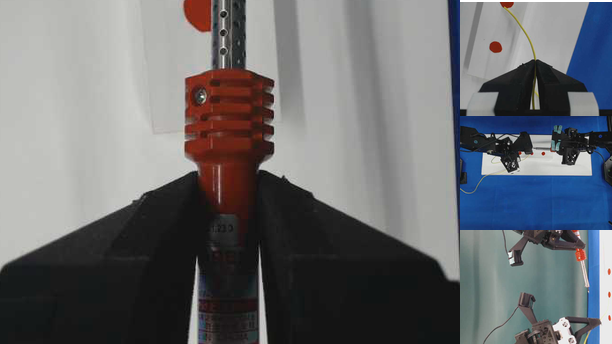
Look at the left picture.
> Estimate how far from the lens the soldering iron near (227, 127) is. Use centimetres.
14.4cm
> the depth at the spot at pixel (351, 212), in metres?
0.264m
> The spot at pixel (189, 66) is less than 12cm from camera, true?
nope
